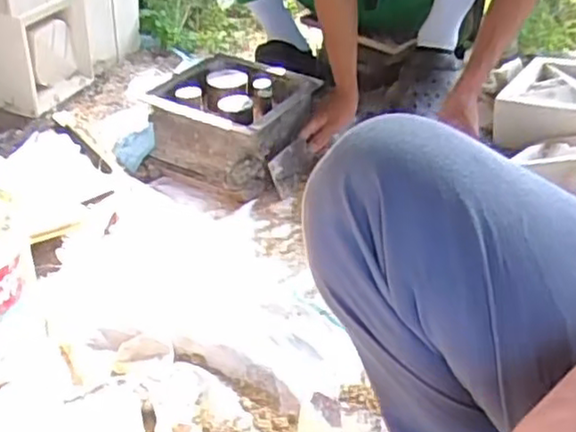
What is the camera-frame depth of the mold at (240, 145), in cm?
124.0
